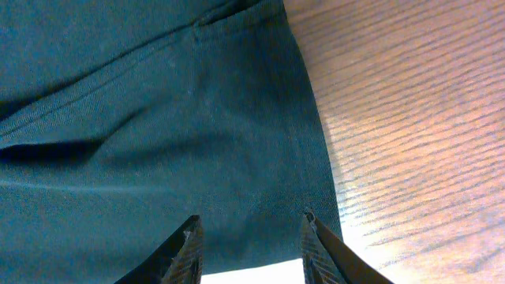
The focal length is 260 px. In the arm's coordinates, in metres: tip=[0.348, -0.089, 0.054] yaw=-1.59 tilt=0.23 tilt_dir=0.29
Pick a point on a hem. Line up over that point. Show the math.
Hem: at (325, 175)
Spot straight below the gripper: (258, 175)
Offset right in the picture ≈ 0.041 m
Offset up in the picture ≈ 0.001 m
Picture right, in the arm's axes = (cos(yaw), sin(yaw)) = (cos(-1.59), sin(-1.59)) = (-0.019, -1.000)
Picture up, in the arm's axes = (-sin(yaw), cos(yaw)) = (1.000, -0.019)
Move = offset right × picture right + offset up × picture up = 0.041 × (-0.019, -1.000) + 0.001 × (1.000, -0.019) = (0.000, -0.041) m
Target = tip + move = (0.348, -0.089) + (0.000, -0.041) = (0.348, -0.130) m
Length of the move = √(0.000² + (-0.041)²) = 0.041 m
Lined up to begin with (within 0.02 m)? 0.041 ≥ 0.02, so no
